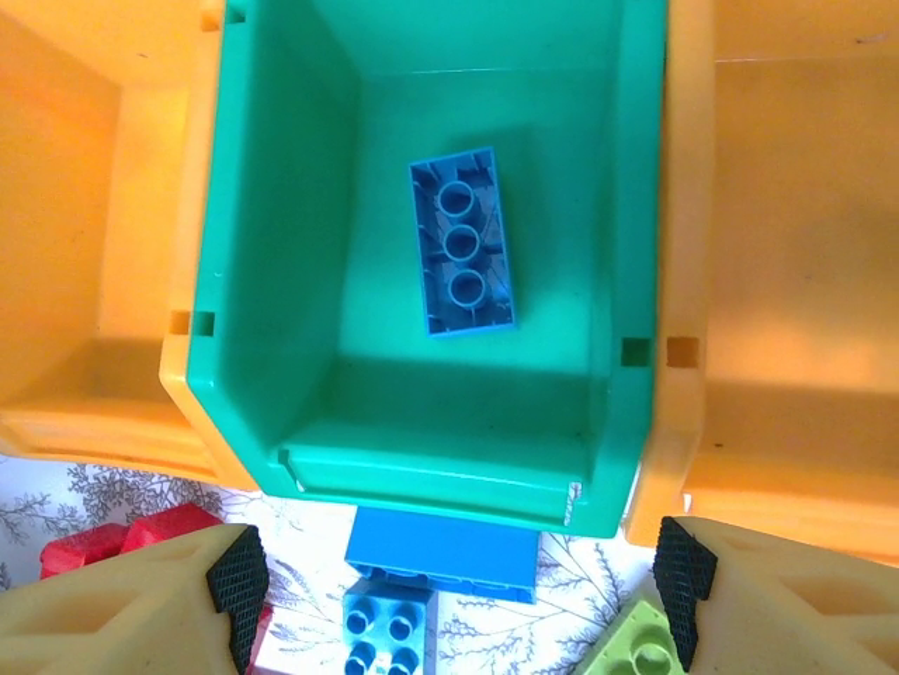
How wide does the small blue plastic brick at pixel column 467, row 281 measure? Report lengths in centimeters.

3.1

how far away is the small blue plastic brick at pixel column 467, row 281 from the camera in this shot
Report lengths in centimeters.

19.2

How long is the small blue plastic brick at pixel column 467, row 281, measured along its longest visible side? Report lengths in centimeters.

6.2

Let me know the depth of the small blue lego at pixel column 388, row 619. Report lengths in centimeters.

19.4

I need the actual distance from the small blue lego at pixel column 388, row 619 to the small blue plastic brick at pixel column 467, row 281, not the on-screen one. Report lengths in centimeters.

12.3

